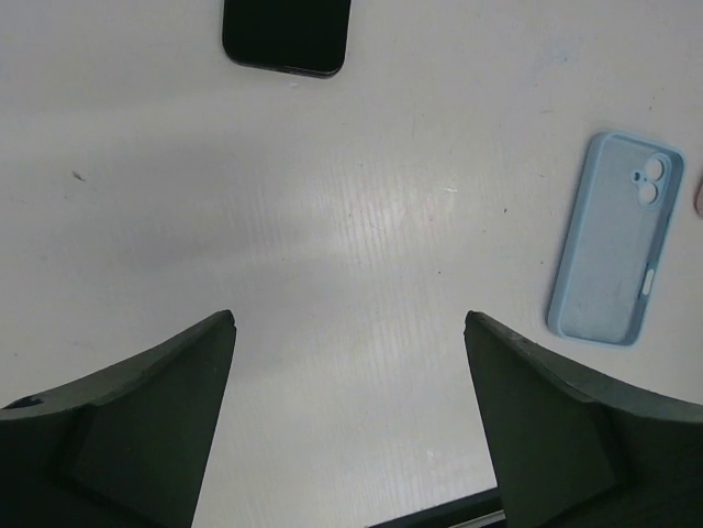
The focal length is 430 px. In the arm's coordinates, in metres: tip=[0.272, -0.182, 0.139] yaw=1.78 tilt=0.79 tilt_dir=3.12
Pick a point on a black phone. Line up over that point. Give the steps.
Black phone: at (283, 35)
Going straight down, the gripper lands at: (309, 274)
Offset right in the image ≈ -0.012 m
Offset up in the image ≈ 0.141 m
Image right, in the arm's axes = (cos(yaw), sin(yaw)) = (cos(1.78), sin(1.78)) = (-0.208, 0.978)
Image up, in the arm's axes = (-sin(yaw), cos(yaw)) = (-0.978, -0.208)
Move = offset right · image right + offset up · image up = -0.012 · (-0.208, 0.978) + 0.141 · (-0.978, -0.208) = (-0.135, -0.041) m
New position = tip + move = (0.272, -0.182) + (-0.135, -0.041) = (0.137, -0.223) m
Distance to move = √((-0.135)² + (-0.041)²) = 0.141 m
Lined up before moving (within 0.02 m)? 0.141 ≥ 0.02, so no
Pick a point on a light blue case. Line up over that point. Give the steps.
Light blue case: at (616, 235)
Going straight down, the gripper lands at: (309, 274)
Offset right in the image ≈ 0.225 m
Offset up in the image ≈ 0.021 m
Image right, in the arm's axes = (cos(yaw), sin(yaw)) = (cos(1.78), sin(1.78)) = (-0.208, 0.978)
Image up, in the arm's axes = (-sin(yaw), cos(yaw)) = (-0.978, -0.208)
Move = offset right · image right + offset up · image up = 0.225 · (-0.208, 0.978) + 0.021 · (-0.978, -0.208) = (-0.067, 0.216) m
New position = tip + move = (0.272, -0.182) + (-0.067, 0.216) = (0.205, 0.034) m
Distance to move = √((-0.067)² + 0.216²) = 0.226 m
Lined up before moving (within 0.02 m)? 0.226 ≥ 0.02, so no
